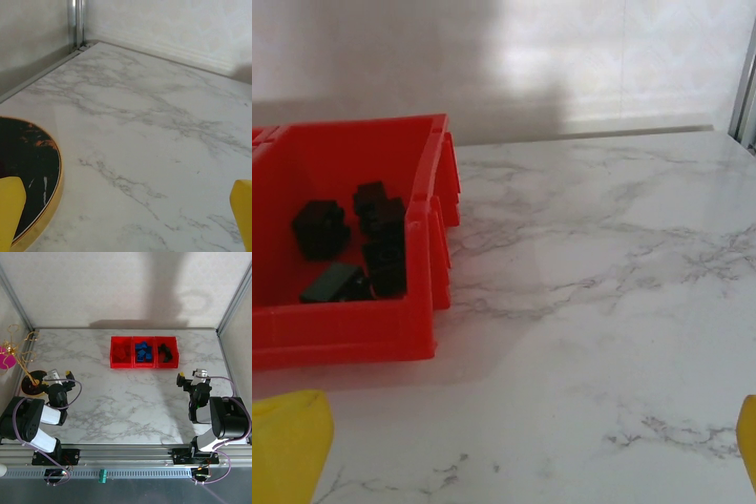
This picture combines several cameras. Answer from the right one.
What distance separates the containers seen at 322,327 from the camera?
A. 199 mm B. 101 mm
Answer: A.
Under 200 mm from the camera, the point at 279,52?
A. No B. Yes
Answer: A.
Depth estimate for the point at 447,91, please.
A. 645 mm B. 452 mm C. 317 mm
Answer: B.
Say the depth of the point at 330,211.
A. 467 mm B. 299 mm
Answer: B.
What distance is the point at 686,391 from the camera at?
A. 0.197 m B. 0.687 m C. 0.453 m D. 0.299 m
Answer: A.
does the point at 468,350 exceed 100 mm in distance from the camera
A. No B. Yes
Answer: B.
